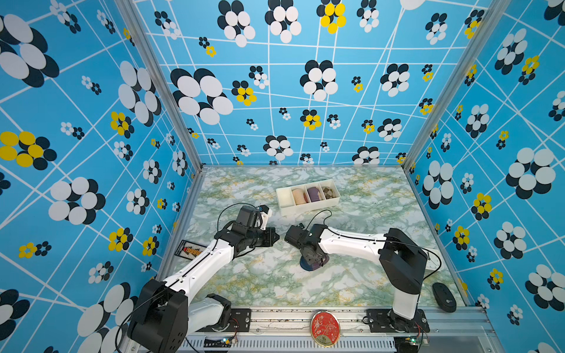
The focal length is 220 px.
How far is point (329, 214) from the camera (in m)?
1.027
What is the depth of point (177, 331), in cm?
41.5
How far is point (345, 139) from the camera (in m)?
1.138
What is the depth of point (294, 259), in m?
0.892
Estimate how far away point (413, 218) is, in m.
1.011
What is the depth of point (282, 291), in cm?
81.8
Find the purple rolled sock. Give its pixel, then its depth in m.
(313, 191), 1.048 m
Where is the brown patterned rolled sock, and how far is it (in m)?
(327, 191), 1.048 m
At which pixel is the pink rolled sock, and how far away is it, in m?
(300, 198), 1.017 m
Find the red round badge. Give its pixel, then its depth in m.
(325, 328), 0.706 m
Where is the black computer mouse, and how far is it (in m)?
(444, 297), 0.776 m
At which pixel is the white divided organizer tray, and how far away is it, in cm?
(297, 196), 102.2 cm
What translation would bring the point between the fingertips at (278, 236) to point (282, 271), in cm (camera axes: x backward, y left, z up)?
-2.3, -1.5, -14.4
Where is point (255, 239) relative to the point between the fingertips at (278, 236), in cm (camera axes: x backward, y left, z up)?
12.8, 6.8, 2.1
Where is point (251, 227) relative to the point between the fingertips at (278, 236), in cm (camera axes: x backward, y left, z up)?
15.5, 7.9, 6.6
